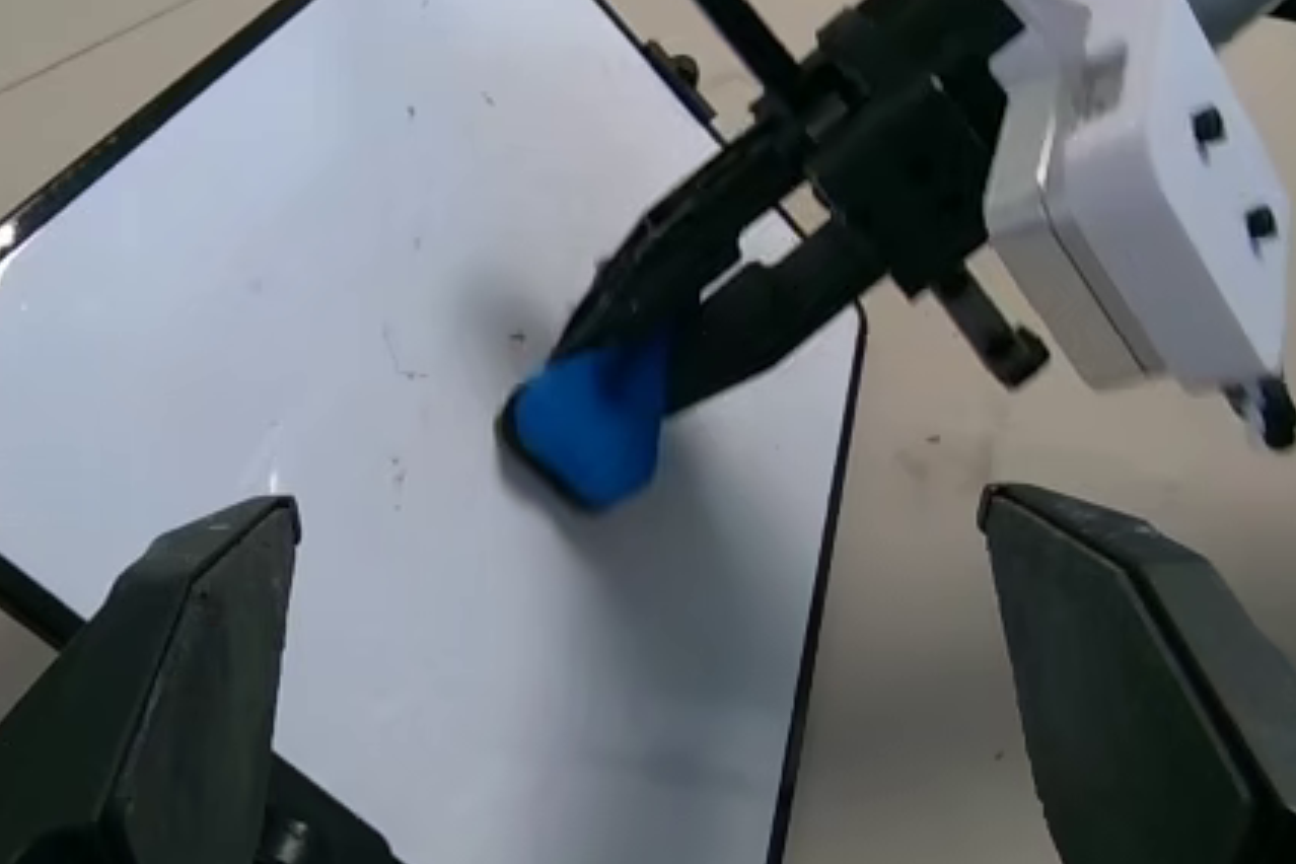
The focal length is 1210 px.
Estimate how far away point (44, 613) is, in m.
0.071
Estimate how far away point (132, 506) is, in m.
0.078
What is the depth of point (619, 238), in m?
0.135
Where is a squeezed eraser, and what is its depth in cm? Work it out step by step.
Position in the image: (588, 418)
Edges: (576, 354), (618, 503)
Span in pixels = √((618 − 576)² + (503 − 354)²) = 155 px
Real span ≈ 1.4 cm
Depth = focal length × real span / span in pixels = 1210 × 1.4 / 155 = 10.9 cm
